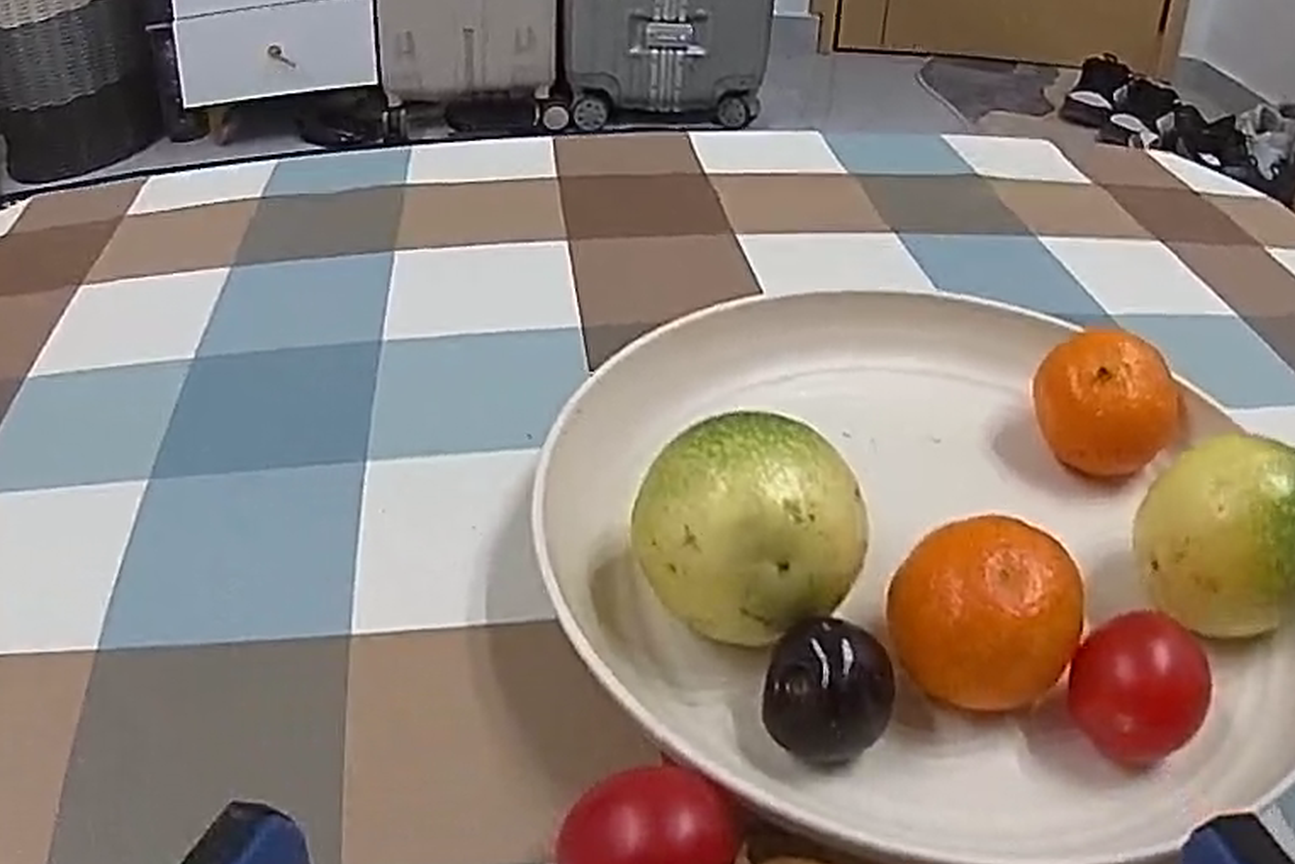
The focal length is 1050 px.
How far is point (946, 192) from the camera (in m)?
0.563
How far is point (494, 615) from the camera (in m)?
0.294
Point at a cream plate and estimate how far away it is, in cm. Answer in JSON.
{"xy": [917, 384], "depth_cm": 38.8}
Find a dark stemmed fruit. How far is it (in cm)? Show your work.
Pixel: (832, 676)
Edges: (817, 764), (841, 620)
Size in the image = √((841 - 817)² + (764 - 620)²) = 146 px
True size ≈ 3.5 cm
Distance = focal length · true size / size in the image = 1050 · 3.5 / 146 = 25.2 cm
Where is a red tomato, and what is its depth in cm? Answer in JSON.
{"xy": [1143, 676], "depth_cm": 24.4}
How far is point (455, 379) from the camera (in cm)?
38.3
